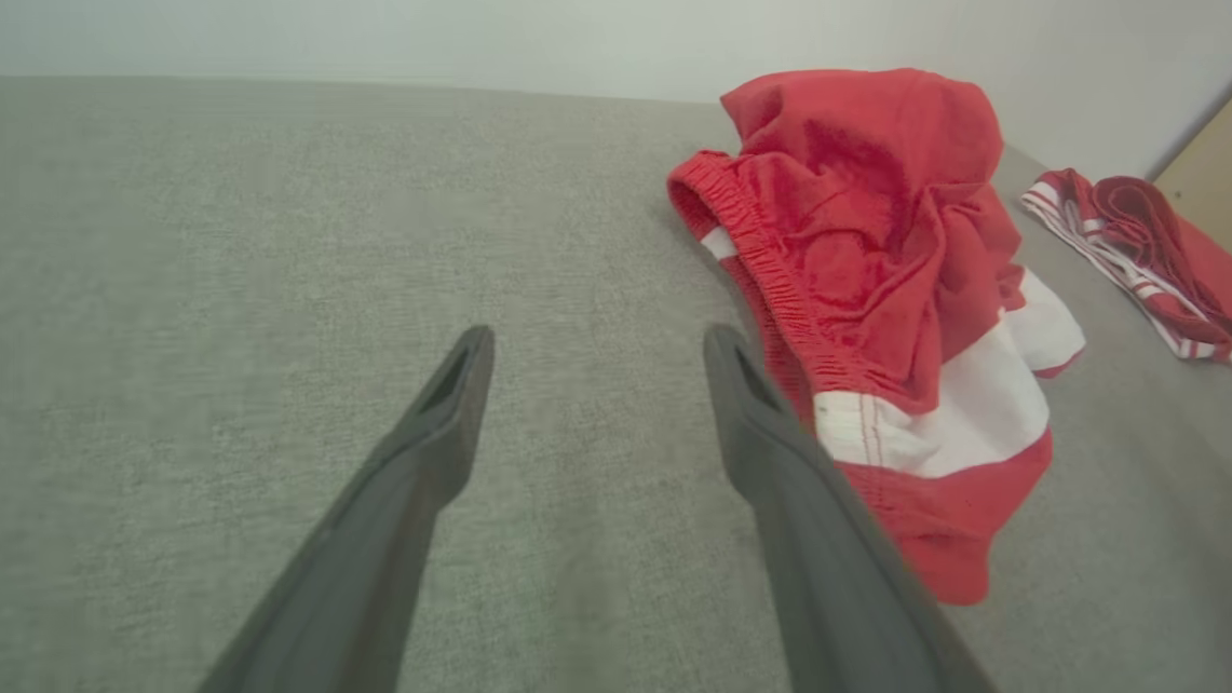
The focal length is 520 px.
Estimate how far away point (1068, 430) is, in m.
0.239
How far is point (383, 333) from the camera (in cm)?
18.6
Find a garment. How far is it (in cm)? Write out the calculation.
Location: (874, 283)
Opposite edges: (785, 72), (1025, 498)
Apparent size = sqrt((1025 - 785)^2 + (498 - 72)^2) = 489 px
Physical size ≈ 19.8 cm
Distance = focal length * physical size / apparent size = 520 * 19.8 / 489 = 21.1 cm
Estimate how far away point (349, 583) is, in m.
0.061
